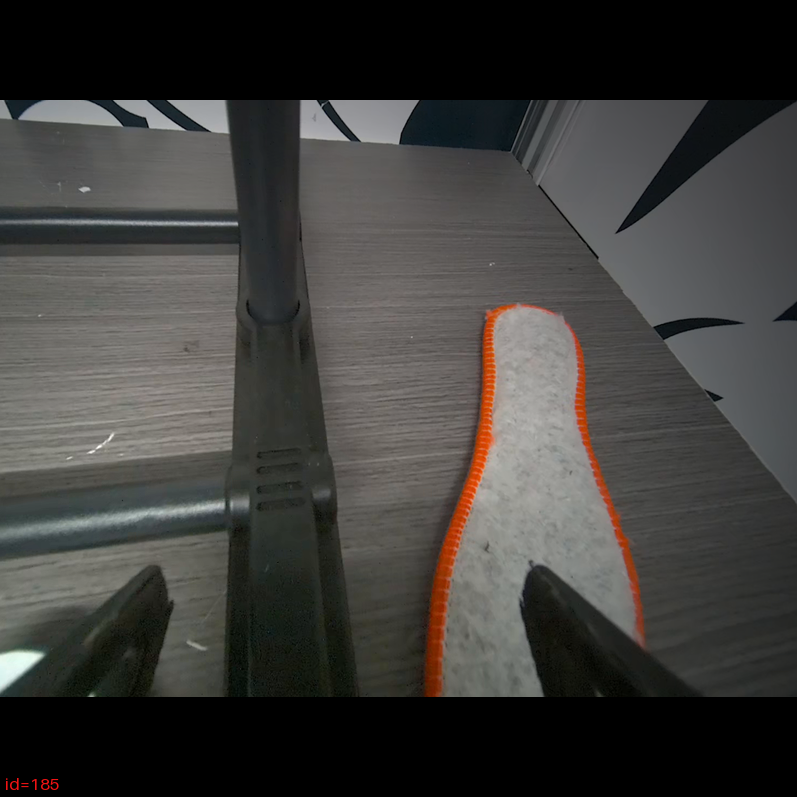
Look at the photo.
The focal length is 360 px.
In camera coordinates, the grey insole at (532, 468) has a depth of 0.17 m.
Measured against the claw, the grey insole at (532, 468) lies right.
